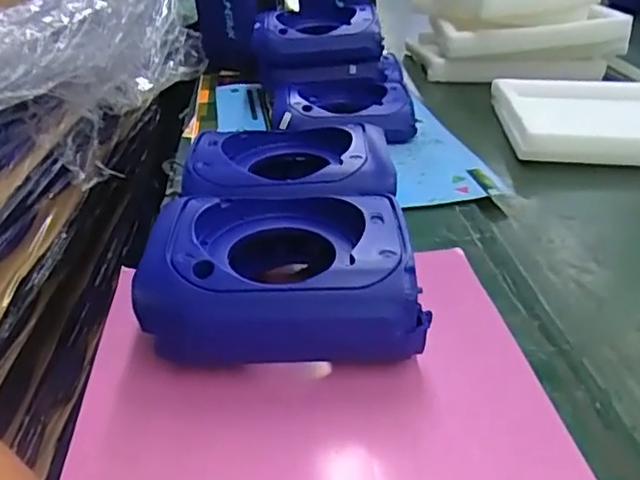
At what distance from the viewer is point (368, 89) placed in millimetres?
1128

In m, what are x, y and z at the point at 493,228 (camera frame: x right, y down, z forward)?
(0.217, -0.015, 0.764)

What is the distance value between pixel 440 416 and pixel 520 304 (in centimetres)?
20.1

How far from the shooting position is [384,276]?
476mm

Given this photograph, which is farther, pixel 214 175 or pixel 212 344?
pixel 214 175

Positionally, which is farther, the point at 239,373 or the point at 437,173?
the point at 437,173

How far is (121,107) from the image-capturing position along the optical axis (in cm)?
92.7

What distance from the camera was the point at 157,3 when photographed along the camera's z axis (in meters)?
1.099

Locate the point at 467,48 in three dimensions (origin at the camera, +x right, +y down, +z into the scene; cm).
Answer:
(32.2, -41.8, 133.2)

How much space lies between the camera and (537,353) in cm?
55.4

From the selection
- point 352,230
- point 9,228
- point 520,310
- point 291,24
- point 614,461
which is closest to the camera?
point 614,461

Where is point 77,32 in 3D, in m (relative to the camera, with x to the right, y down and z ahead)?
(-0.257, -0.221, 0.647)

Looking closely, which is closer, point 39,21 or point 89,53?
point 39,21

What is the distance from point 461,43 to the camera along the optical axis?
1347 millimetres

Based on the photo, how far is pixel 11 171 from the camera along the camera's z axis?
67.4cm

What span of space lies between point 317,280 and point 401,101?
0.619 meters

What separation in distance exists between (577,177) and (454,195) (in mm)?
215

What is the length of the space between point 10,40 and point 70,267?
1.647ft

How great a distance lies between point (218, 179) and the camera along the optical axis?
636mm

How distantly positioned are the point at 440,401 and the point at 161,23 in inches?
36.05

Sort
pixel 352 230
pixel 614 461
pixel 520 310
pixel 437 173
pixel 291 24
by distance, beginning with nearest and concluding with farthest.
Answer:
pixel 614 461
pixel 352 230
pixel 520 310
pixel 437 173
pixel 291 24

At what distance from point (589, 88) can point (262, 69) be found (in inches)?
25.19

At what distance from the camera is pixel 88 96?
2.829ft
